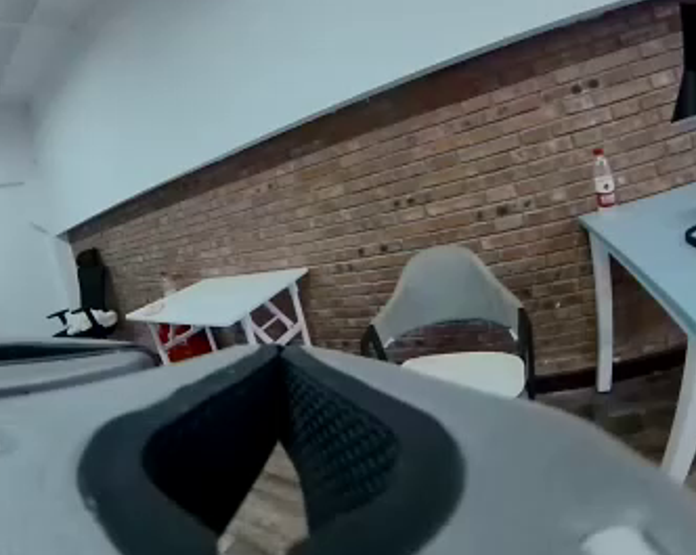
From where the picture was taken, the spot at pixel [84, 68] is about 158 centimeters away.
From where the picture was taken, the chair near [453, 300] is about 120 centimeters away.
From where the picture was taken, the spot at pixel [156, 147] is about 156 centimeters away.
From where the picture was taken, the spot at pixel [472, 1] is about 83 centimeters away.
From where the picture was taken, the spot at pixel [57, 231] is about 256 centimeters away.
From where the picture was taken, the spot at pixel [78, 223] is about 227 centimeters away.
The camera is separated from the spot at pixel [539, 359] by 137 centimeters.
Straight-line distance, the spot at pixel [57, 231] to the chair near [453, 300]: 379 centimeters.
